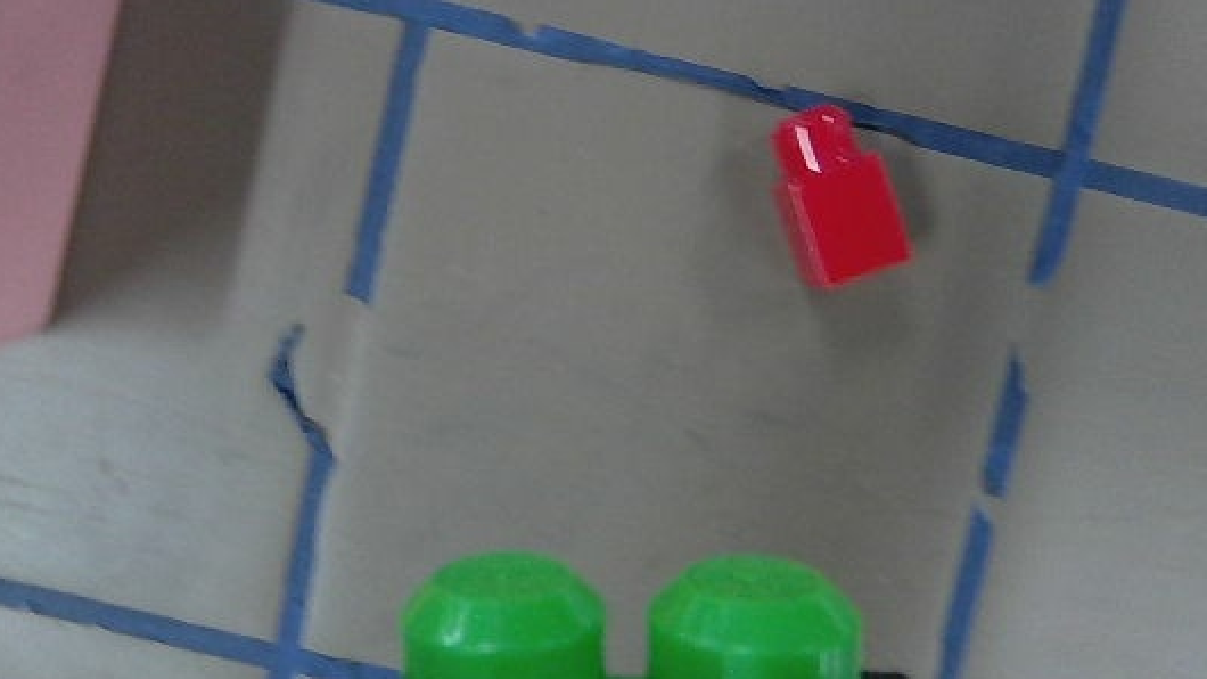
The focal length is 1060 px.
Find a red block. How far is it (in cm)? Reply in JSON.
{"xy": [834, 192], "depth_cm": 35.6}
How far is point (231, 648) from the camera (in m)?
0.39
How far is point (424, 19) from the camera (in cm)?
37.1
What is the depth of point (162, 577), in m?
0.39
